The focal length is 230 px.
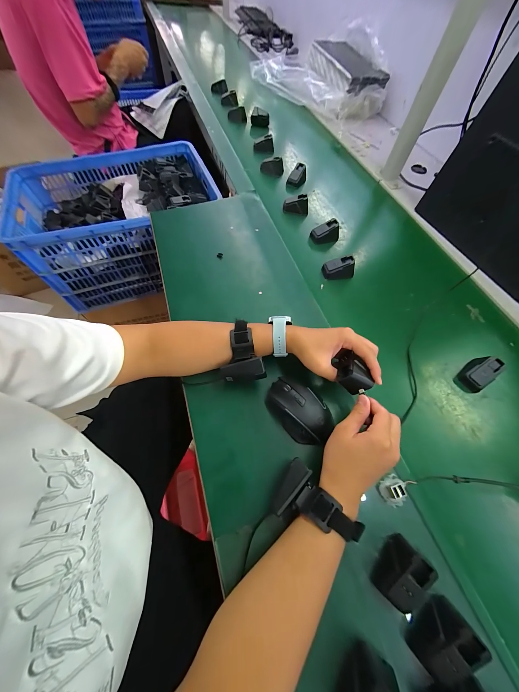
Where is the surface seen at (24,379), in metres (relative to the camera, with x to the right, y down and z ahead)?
(-0.225, 0.032, 0.223)

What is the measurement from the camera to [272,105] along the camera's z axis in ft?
3.45

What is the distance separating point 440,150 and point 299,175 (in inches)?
18.03

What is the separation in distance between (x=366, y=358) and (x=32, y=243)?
2.724 ft

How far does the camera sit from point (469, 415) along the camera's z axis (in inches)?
15.81

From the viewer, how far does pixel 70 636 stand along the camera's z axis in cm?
21.5

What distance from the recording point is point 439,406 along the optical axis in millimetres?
406

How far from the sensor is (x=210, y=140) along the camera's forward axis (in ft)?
2.68

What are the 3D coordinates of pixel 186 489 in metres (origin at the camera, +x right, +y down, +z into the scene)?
(-0.285, 0.561, 0.913)

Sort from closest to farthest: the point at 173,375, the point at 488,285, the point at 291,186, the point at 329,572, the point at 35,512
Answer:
the point at 35,512 → the point at 329,572 → the point at 173,375 → the point at 488,285 → the point at 291,186

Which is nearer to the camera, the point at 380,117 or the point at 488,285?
the point at 488,285

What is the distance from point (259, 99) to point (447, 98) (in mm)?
840

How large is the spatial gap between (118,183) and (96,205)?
131 millimetres

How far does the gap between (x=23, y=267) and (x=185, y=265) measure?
4.320 ft

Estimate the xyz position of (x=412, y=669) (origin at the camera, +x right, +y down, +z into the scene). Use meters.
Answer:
(0.170, 0.361, 0.260)

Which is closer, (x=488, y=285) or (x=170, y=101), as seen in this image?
(x=488, y=285)

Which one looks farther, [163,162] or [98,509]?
[163,162]

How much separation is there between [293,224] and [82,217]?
69.8 centimetres

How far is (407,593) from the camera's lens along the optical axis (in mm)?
261

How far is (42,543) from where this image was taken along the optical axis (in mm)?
232

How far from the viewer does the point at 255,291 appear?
498 mm

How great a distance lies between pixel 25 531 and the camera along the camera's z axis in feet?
0.72

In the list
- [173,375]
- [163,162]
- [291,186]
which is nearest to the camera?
[173,375]
